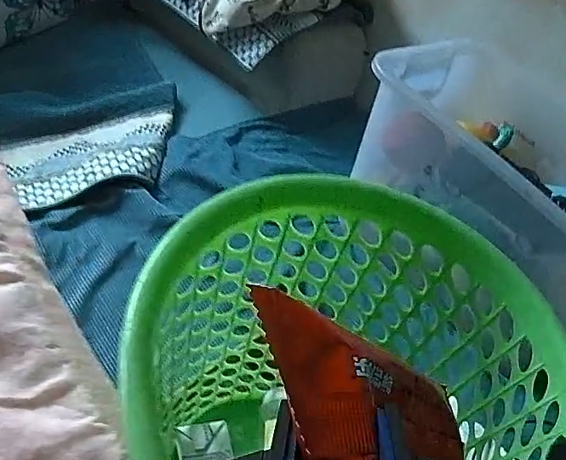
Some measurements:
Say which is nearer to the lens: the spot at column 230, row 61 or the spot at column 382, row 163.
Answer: the spot at column 382, row 163
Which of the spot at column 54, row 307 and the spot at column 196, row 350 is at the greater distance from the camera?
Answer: the spot at column 196, row 350
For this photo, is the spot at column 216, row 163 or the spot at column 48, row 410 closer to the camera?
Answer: the spot at column 48, row 410
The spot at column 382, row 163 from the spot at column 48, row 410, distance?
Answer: roughly 54.8 cm
